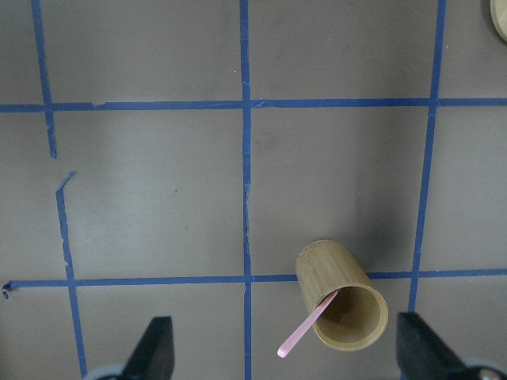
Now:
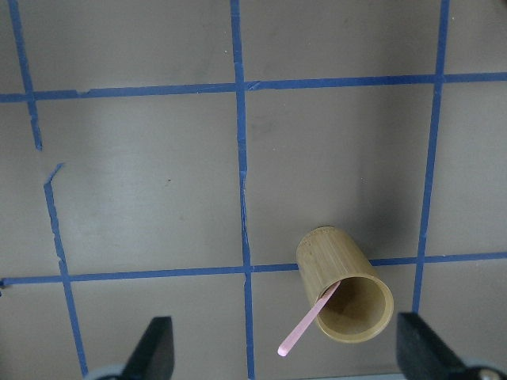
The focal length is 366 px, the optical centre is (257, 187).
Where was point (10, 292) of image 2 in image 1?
[16, 295]
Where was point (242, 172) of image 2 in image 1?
[245, 184]
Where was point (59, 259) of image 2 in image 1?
[66, 263]
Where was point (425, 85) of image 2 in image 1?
[420, 108]
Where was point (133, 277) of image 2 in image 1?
[137, 283]
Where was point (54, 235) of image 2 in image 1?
[62, 240]
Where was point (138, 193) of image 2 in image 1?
[145, 202]
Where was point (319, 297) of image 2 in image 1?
[317, 305]
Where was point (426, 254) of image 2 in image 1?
[420, 269]
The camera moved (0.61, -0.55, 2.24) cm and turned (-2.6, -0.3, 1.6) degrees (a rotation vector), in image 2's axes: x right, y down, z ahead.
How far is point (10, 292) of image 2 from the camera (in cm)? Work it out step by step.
In image 1: (16, 295)
Lens distortion: small
Corrected for the turn = (16, 295) rotated by (2.6, 0.3, -1.6) degrees = (25, 283)
Parallax in x = 25 - 10 = 15 px
Pixels from centre = 25 - 257 = -232 px
Depth = (focal length * move right - pixels from centre * move ahead) / parallax = (366 * 0.61 - (-232) * 2.24) / 15 = (223.26 - (-519.68)) / 15 = 742.94 / 15 = 49.5 cm
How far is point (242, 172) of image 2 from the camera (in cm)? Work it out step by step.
In image 1: (245, 184)
Lens distortion: small
Corrected for the turn = (245, 184) rotated by (2.6, 0.3, -1.6) degrees = (247, 168)
Parallax in x = 247 - 242 = 5 px, too small to triangulate
Estimated depth ≈ 46.3 cm
